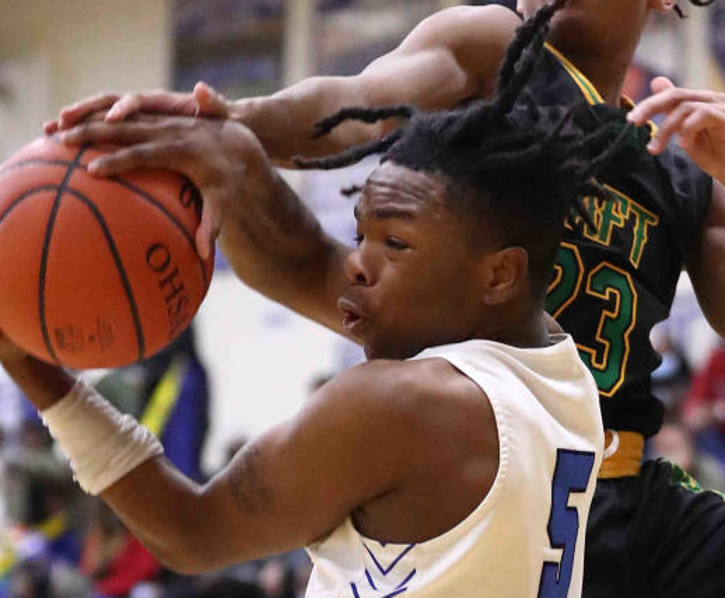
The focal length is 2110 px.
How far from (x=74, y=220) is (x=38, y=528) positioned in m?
11.7

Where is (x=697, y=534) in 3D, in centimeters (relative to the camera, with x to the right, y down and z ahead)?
(62, 43, 387)

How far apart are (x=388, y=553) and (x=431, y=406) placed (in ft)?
0.73

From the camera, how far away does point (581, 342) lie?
3.85 m

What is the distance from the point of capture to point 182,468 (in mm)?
13934

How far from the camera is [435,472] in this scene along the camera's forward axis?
3.08 meters

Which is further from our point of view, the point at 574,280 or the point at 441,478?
the point at 574,280

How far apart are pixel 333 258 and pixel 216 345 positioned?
14148 mm

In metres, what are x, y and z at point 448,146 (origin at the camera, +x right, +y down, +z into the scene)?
(0.13, -0.24, 3.30)

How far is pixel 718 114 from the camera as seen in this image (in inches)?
142

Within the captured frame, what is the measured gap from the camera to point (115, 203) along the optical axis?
335 centimetres

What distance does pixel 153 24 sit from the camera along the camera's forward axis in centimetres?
1948

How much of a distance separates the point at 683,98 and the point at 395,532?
1.00m

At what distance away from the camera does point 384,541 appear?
3.10 m

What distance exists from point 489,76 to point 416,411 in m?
1.01

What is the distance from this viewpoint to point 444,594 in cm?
304

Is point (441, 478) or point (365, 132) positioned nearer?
point (441, 478)

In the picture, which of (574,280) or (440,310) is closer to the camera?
(440,310)

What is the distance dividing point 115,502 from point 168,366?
36.7 ft

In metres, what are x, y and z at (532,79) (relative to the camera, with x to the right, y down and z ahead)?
(0.31, -0.41, 3.89)

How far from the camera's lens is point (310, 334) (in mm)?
17540
